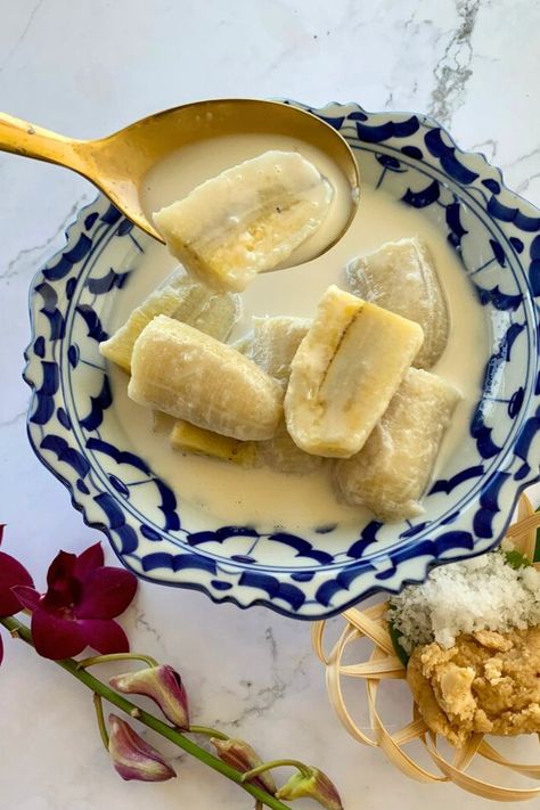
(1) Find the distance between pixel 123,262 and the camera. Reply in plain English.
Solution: Pixel 123,262 sits about 516 mm away.
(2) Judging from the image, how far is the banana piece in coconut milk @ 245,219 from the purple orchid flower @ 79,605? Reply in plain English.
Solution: Roughly 153 mm.
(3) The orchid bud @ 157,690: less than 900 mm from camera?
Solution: yes
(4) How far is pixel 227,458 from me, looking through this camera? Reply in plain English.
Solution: Close to 493 mm.
